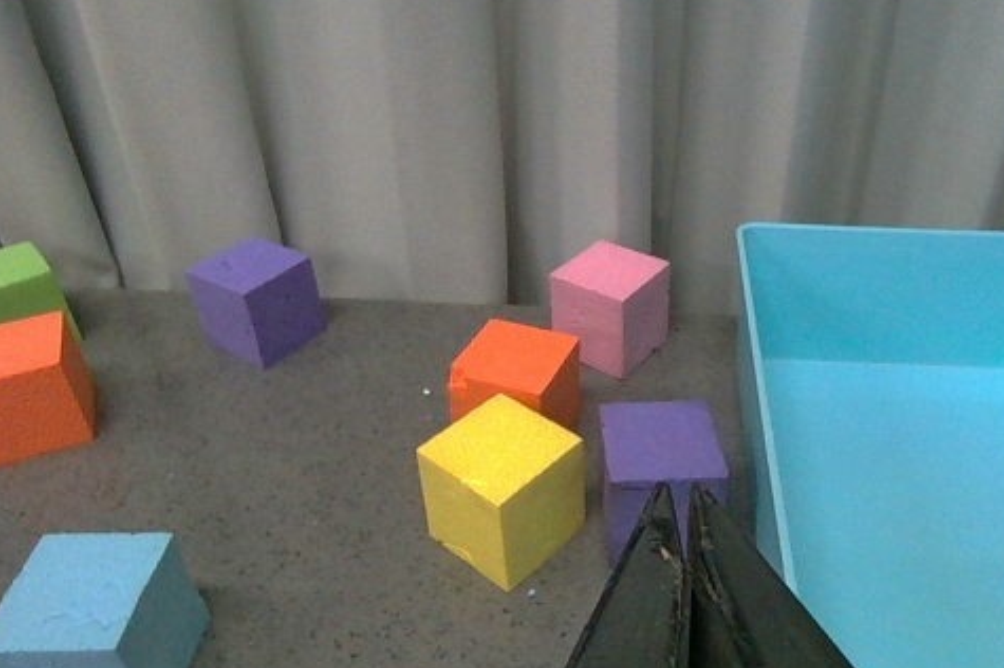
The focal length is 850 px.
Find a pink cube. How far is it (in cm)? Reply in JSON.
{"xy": [609, 297], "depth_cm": 54.7}
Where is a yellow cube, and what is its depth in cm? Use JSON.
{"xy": [506, 485], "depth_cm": 39.6}
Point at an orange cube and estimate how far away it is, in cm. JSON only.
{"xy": [17, 390], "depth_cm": 48.2}
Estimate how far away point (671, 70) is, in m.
0.586
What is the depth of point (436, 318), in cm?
63.6
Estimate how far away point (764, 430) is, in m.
0.373
